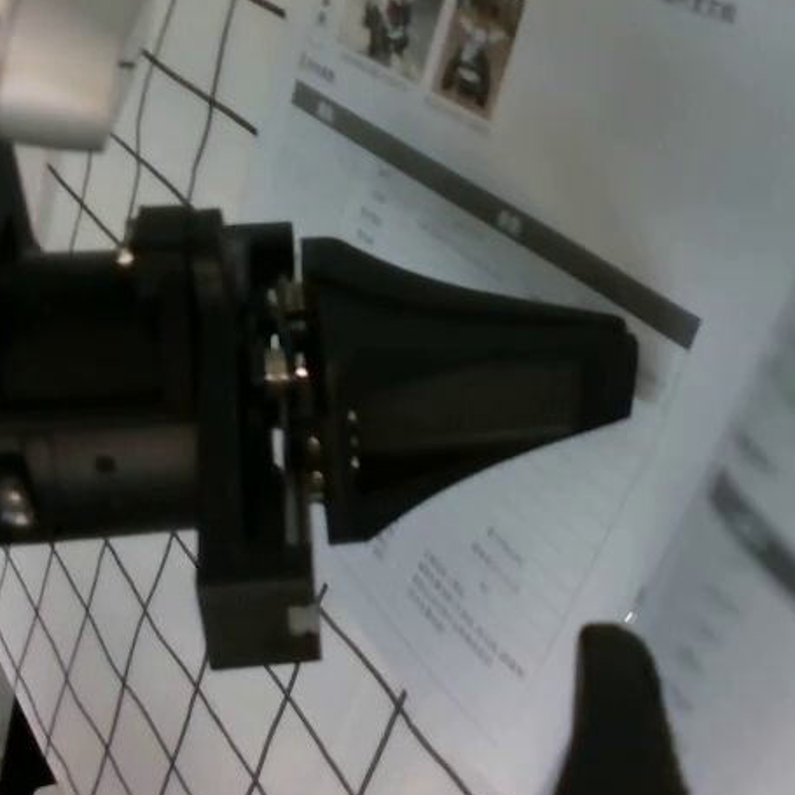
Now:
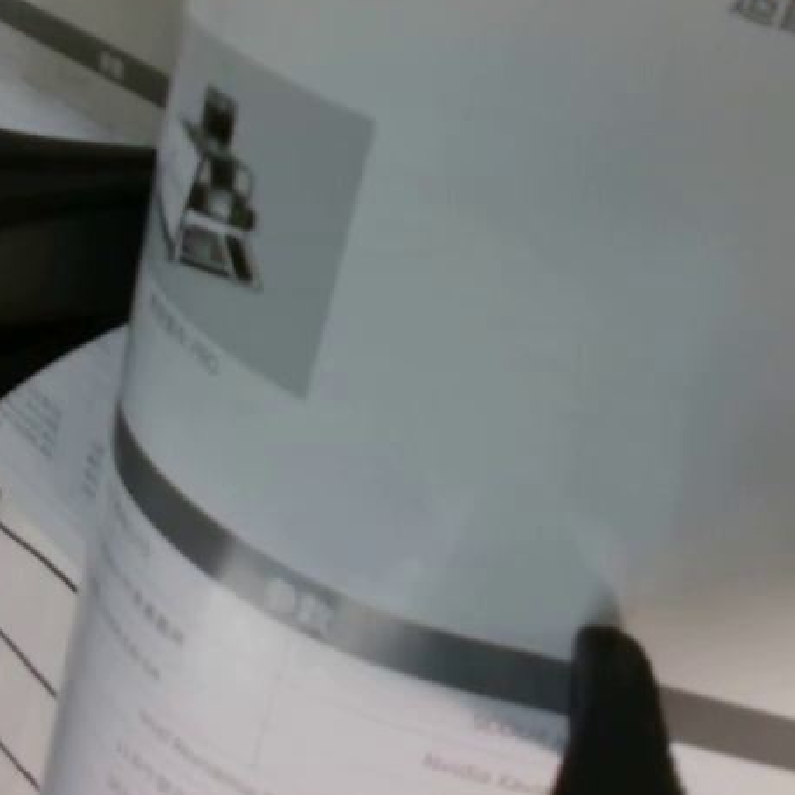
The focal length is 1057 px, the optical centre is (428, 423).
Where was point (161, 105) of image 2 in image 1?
[559, 264]
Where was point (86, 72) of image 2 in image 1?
[483, 226]
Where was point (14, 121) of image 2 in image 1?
[403, 261]
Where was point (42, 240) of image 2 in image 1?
[454, 377]
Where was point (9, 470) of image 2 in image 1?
[338, 569]
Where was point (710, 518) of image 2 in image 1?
out of view
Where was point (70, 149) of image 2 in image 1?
[489, 300]
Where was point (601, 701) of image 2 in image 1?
on the gripper
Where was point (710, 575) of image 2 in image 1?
out of view
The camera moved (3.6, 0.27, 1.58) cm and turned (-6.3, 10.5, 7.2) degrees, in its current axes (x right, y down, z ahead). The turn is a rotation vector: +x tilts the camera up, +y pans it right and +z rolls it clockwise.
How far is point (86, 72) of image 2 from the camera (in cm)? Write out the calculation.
Match in image 1: (483, 226)
Lens distortion: small
Without the rotation = (483, 226) rotated by (6.3, -10.5, -7.2) degrees = (254, 107)
Parallax in x = 254 - 86 = 168 px
Pixels from centre = 254 - 428 = -174 px
Depth = (focal length * move right - pixels from centre * move ahead) / parallax = (1057 * 3.6 - (-174) * 1.58) / 168 = (3805.2 - (-274.92)) / 168 = 4080.12 / 168 = 24.3 cm
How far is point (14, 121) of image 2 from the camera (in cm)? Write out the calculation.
Match in image 1: (403, 261)
Lens distortion: small
Without the rotation = (403, 261) rotated by (6.3, -10.5, -7.2) degrees = (175, 151)
Parallax in x = 175 - 14 = 161 px
Pixels from centre = 175 - 428 = -253 px
Depth = (focal length * move right - pixels from centre * move ahead) / parallax = (1057 * 3.6 - (-253) * 1.58) / 161 = (3805.2 - (-399.74)) / 161 = 4204.94 / 161 = 26.1 cm
